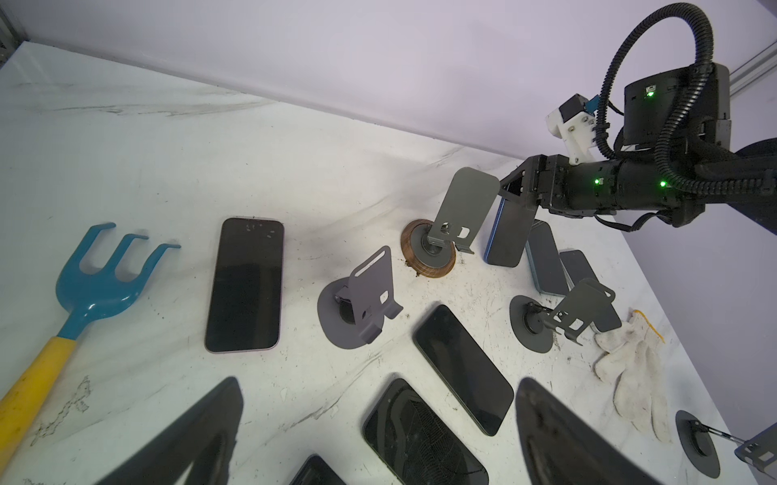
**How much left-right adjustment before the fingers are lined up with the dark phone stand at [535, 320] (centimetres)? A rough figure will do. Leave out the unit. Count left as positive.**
-24

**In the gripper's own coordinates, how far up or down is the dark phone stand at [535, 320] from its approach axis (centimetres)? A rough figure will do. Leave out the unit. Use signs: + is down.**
22

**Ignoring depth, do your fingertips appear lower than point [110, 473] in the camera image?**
no

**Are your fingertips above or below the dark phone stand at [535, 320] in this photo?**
below

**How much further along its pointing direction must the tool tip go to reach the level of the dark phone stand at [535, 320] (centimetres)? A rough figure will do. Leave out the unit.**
27

